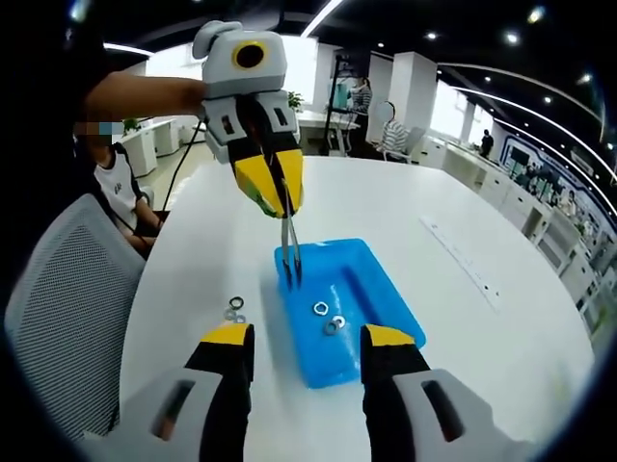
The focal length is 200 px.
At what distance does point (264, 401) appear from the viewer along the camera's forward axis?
144 millimetres

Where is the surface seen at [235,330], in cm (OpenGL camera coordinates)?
(-3.8, -4.9, -9.2)

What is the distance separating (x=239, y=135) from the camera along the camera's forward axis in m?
0.136

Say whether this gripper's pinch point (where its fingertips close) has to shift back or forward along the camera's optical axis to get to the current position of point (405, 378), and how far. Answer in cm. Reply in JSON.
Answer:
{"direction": "back", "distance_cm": 7.1}

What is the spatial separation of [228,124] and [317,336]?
0.744ft

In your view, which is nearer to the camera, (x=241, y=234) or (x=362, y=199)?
(x=241, y=234)

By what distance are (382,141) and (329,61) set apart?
8.958 feet

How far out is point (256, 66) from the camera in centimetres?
12.6

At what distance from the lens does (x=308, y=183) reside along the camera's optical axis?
53.5 cm

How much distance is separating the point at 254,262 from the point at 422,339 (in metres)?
0.243

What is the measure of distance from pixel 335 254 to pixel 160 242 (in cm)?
30.7

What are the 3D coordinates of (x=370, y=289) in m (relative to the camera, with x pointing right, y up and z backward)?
(0.078, -0.070, -0.249)

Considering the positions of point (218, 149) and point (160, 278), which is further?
point (160, 278)

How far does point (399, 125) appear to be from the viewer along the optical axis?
1828 mm

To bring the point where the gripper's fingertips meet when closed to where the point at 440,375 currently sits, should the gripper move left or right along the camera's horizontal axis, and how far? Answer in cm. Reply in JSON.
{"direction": "right", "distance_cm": 4.4}

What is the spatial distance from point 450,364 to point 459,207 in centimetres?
56.8

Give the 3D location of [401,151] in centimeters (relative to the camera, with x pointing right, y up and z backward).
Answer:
(102.4, 93.9, -198.5)

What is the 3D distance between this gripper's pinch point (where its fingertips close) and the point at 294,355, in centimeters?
9.5

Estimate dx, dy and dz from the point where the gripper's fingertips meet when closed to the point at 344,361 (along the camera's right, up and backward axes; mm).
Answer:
(33, -72, -59)

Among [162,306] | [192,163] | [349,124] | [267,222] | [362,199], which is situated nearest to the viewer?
[162,306]

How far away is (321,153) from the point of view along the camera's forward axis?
2370 millimetres

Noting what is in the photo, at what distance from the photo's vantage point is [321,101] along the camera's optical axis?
3.503m

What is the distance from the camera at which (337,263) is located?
0.286 m

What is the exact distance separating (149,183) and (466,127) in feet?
23.079

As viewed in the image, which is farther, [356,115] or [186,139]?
[186,139]

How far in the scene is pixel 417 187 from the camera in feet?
2.049

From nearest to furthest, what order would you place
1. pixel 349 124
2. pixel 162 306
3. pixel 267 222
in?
pixel 162 306
pixel 267 222
pixel 349 124
